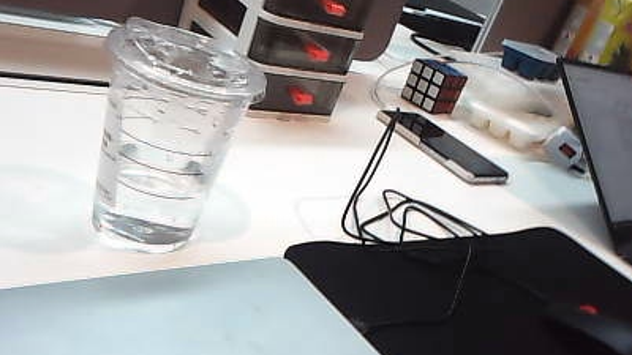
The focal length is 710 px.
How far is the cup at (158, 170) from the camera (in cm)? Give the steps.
Physical size ≈ 14.0 cm
Endpoints: (139, 250), (193, 33)
Size in pixels = √((193 - 139)² + (250 - 33)²) = 224 px
Depth = focal length · physical size / size in pixels = 710 · 14.0 / 224 = 44.4 cm
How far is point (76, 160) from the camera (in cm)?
52.0
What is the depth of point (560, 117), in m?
1.070
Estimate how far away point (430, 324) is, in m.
0.478
